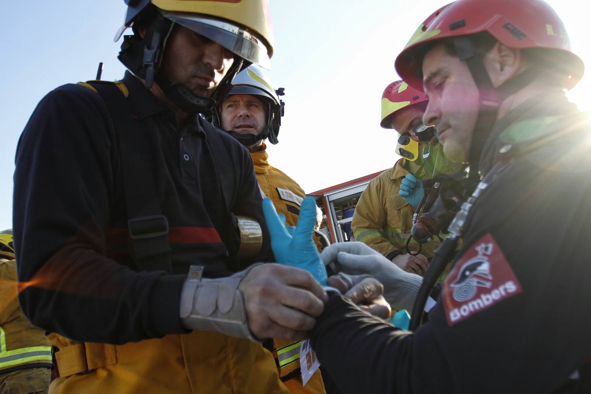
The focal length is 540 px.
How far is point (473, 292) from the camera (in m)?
0.676
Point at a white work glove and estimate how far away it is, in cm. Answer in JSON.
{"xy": [376, 269], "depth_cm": 99.6}
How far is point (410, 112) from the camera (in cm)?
194.5
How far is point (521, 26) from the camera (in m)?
0.886
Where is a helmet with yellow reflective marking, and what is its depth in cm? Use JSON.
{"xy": [266, 96], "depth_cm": 178.0}
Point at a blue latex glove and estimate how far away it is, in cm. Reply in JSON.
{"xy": [295, 240], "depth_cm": 86.9}
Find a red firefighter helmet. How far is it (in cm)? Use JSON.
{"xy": [398, 100], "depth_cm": 195.3}
